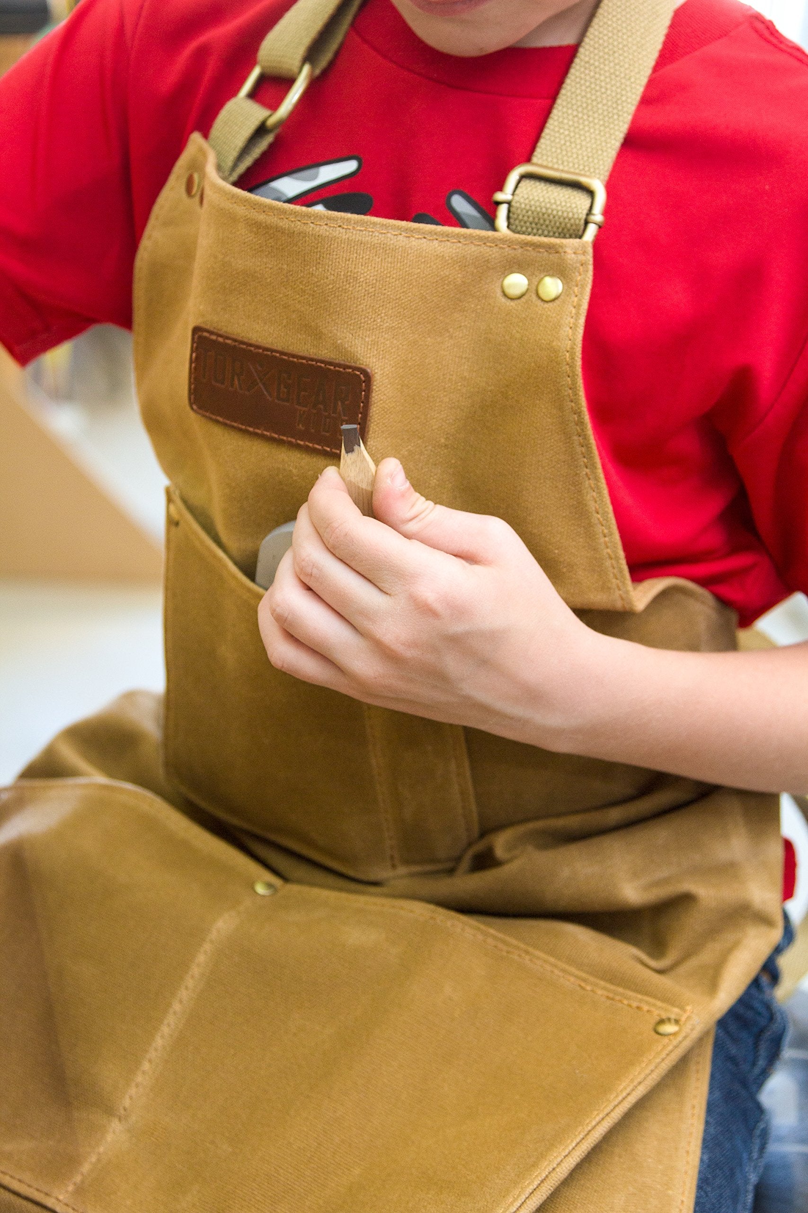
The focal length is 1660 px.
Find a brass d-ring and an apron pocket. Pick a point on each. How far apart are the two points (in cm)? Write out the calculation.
Brass d-ring: pixel (287, 98), depth ≈ 75.0 cm
Apron pocket: pixel (296, 735), depth ≈ 80.9 cm
Offset in the image plane ≈ 29.2 cm
Depth offset = 80.9 − 75.0 = 5.9 cm
Distance = √(offset in the image plane² + depth offset²) = √(29.2² + 5.9²) = 29.8 cm
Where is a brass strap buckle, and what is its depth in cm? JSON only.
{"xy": [557, 180], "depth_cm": 70.7}
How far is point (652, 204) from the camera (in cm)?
71.1
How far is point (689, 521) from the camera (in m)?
0.779
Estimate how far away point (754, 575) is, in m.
0.818
